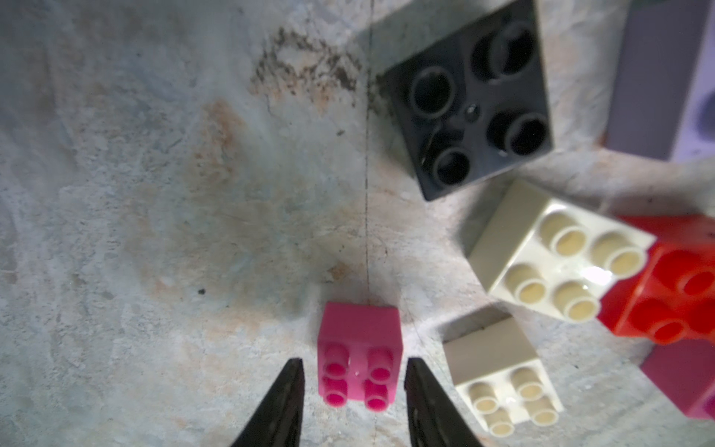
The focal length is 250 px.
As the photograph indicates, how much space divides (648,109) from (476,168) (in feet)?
0.143

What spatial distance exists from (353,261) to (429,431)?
55mm

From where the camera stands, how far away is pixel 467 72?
0.055 meters

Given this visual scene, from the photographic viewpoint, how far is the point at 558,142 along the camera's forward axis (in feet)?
0.250

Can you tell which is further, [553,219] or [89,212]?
[89,212]

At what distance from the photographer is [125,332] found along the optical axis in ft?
0.416

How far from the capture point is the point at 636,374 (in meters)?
0.109

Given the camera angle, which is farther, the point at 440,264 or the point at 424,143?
the point at 440,264

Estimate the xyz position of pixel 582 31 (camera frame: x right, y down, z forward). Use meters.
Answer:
(0.060, -0.048, 0.065)

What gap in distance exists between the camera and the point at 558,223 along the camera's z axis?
0.218 ft

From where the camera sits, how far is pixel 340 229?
95 mm

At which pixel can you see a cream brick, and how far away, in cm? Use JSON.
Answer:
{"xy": [498, 372], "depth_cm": 9.2}

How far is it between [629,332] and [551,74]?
3.10 inches

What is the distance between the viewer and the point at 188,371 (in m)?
0.135

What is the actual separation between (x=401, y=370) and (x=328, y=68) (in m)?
0.125

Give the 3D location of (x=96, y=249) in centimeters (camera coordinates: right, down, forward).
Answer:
(-11.0, 0.9, 10.7)

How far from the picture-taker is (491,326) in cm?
10.6
